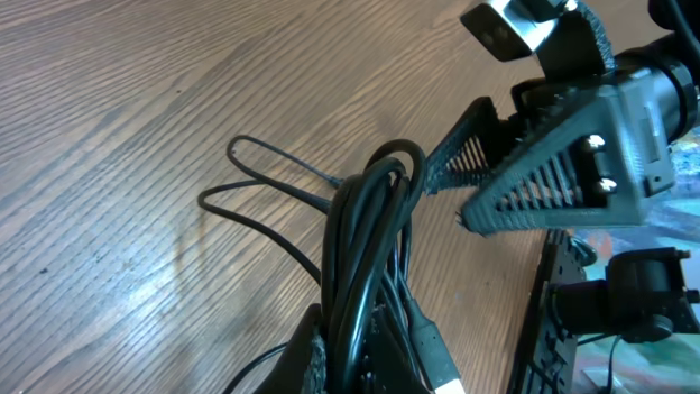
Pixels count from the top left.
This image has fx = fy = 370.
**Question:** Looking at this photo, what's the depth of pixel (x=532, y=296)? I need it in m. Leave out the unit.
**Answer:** 0.496

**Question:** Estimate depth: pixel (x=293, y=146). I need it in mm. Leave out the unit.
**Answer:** 385

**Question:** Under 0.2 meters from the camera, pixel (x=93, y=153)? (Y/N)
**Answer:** N

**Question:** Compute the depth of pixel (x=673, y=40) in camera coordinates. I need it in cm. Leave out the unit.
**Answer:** 20.2

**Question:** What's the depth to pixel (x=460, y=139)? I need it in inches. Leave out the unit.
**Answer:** 10.1

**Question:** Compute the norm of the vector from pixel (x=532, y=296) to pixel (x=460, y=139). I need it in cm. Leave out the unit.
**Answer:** 34.3

